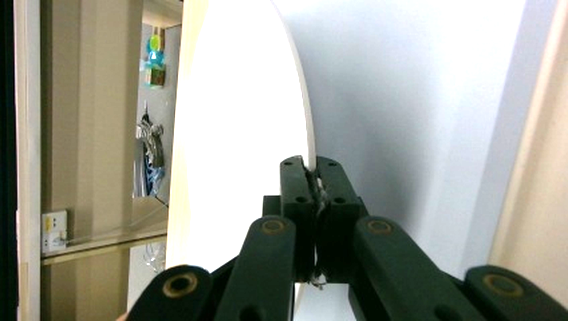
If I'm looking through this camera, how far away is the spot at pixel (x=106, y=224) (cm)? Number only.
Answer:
137.1
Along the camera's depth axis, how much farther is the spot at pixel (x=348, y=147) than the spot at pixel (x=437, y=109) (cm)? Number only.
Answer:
3.1
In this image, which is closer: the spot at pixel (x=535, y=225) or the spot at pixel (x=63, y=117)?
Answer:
spot at pixel (x=535, y=225)
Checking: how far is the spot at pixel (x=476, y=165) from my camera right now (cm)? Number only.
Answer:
11.4
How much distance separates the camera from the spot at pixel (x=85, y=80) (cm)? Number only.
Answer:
121.8
